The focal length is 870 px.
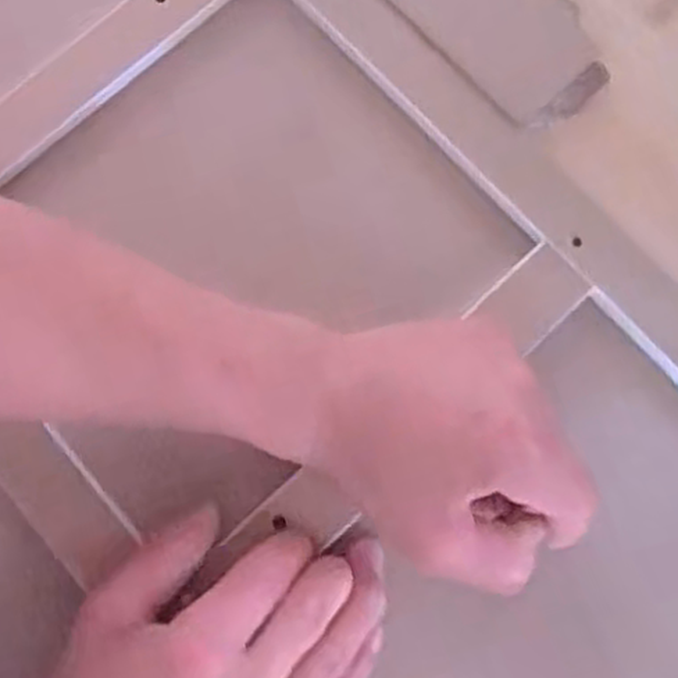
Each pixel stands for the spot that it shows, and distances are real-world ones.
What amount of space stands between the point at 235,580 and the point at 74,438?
10.0 centimetres

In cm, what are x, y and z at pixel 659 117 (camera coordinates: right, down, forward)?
(15.9, -11.4, 44.9)

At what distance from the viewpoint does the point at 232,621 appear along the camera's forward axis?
0.355 m

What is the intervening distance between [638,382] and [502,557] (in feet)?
0.415

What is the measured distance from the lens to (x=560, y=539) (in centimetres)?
38.5

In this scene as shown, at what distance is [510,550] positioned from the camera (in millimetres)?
359

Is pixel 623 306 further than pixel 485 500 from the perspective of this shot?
Yes

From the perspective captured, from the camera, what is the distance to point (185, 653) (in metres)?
0.347

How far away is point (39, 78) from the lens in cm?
40.9

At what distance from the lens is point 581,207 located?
43.8 centimetres

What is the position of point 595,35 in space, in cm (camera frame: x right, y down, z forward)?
(13.0, -15.7, 44.8)

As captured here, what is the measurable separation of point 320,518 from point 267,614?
0.052 m

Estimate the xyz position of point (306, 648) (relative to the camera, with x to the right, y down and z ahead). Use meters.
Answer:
(-0.015, 0.120, 0.366)

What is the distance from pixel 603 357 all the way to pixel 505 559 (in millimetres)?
121

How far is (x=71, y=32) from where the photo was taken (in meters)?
0.413

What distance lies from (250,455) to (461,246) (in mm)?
140

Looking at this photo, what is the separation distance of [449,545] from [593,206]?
0.187m

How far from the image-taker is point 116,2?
41.5 cm

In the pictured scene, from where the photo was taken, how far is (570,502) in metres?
0.359
